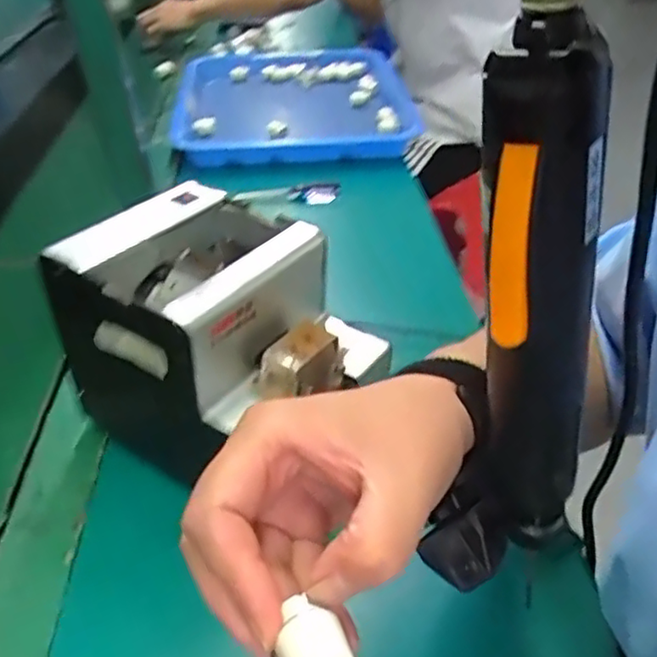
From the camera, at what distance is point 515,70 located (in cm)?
16.2

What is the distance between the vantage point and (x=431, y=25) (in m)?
1.281

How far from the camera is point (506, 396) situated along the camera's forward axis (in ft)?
0.792

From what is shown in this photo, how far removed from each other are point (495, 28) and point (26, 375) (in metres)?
1.180

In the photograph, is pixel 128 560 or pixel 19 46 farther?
pixel 19 46

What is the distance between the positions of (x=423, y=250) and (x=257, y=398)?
1.608ft

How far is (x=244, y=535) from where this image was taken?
20.9 cm

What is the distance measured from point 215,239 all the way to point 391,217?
1.292 feet

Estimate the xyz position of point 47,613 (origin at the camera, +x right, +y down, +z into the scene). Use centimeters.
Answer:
(-15.9, 16.1, 36.7)

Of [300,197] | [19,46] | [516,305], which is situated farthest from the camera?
[19,46]

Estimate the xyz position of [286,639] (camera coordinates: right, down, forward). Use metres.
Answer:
(-0.013, 0.094, 0.197)

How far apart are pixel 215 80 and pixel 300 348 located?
856mm

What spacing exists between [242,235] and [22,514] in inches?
9.07

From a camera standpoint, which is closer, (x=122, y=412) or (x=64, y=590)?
(x=64, y=590)

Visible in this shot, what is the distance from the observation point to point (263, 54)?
119.7 centimetres

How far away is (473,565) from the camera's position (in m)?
0.269

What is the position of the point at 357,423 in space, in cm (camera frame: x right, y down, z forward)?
(1.1, 3.5, 23.6)

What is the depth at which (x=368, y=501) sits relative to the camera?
0.208 m

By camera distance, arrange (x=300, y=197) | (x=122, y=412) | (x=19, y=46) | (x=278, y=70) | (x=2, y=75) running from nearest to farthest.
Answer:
(x=122, y=412), (x=300, y=197), (x=278, y=70), (x=2, y=75), (x=19, y=46)

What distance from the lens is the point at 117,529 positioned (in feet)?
1.343

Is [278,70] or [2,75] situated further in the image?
[2,75]

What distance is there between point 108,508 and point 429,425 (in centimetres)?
26.1

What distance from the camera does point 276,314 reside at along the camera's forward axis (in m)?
0.399
